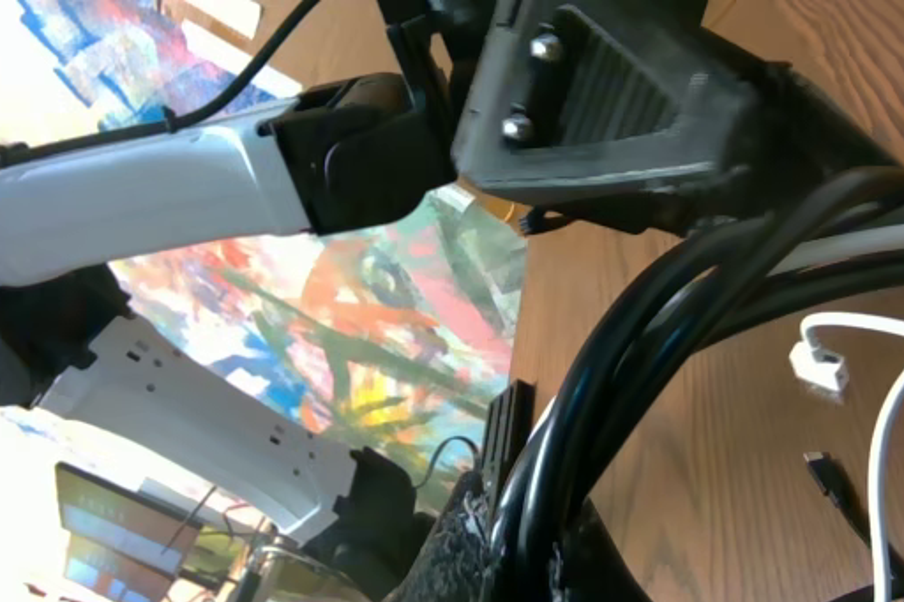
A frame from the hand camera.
Input: How much does the plug at [818, 364] measure along its longest side in centimetres? Round it. Answer in JSON.
Output: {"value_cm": 4}
Input: Can the hand, opened 6 cm, get around the plug at [818, 364]? Answer in JSON.
Output: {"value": true}
